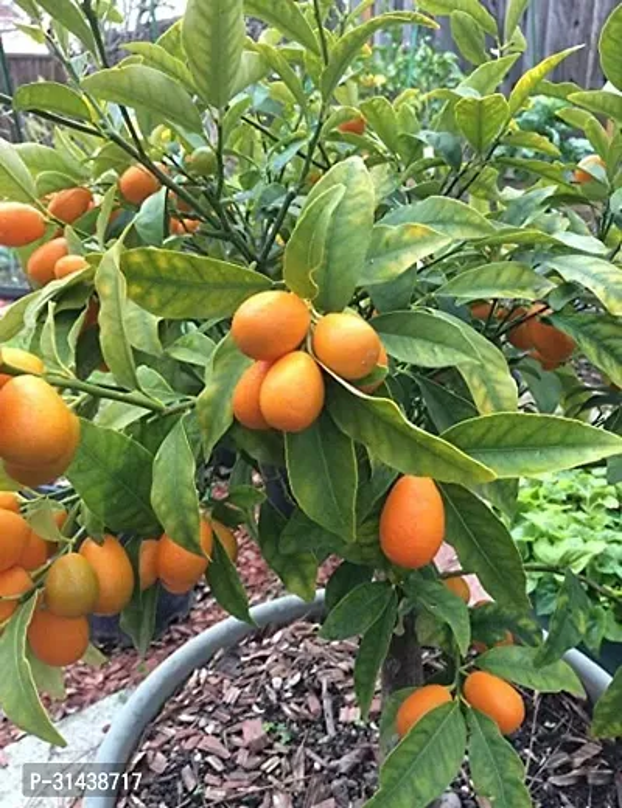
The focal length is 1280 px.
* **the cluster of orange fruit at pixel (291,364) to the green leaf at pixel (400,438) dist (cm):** 5.7
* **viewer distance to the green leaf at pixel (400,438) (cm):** 54.6
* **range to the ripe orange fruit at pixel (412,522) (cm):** 62.0
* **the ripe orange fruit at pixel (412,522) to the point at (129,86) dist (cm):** 27.6
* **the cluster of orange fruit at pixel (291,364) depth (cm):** 55.1
